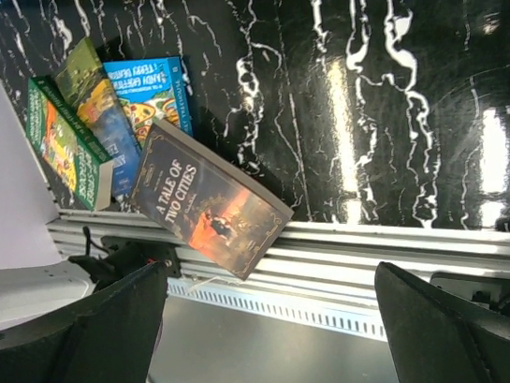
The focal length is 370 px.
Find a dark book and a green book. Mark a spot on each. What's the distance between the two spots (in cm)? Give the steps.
Dark book: pixel (190, 191), depth ≈ 48.8 cm
Green book: pixel (61, 139), depth ≈ 60.0 cm
Gap in the image plane ≈ 25.9 cm
Depth gap = 60.0 − 48.8 = 11.2 cm
Total distance = √(gap in the image plane² + depth gap²) = √(25.9² + 11.2²) = 28.2 cm
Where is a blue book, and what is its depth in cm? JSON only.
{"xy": [149, 86], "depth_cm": 46.4}
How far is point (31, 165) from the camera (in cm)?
79.4
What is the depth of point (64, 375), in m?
0.078
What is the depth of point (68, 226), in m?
0.789
